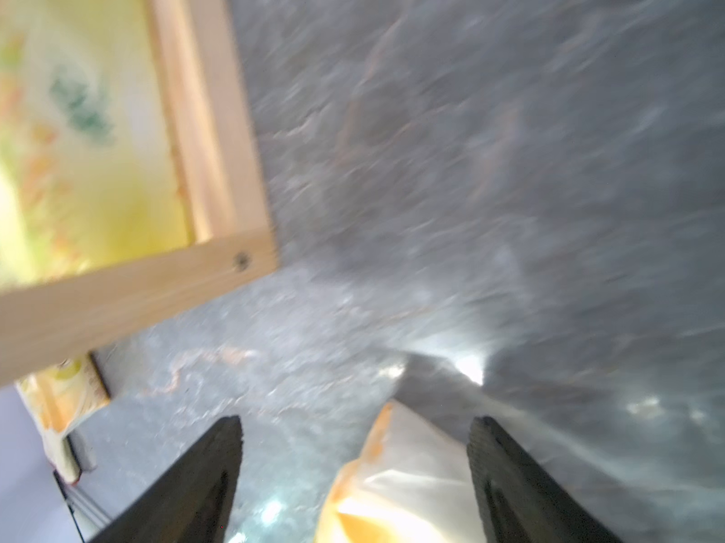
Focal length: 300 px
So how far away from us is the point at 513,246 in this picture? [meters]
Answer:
It's 0.09 m away.
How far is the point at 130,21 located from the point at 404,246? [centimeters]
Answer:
Straight line: 11 cm.
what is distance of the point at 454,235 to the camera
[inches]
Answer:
Estimated at 4 in.
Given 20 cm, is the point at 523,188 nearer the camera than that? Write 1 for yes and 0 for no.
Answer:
1
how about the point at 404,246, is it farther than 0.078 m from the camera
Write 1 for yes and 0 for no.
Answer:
1
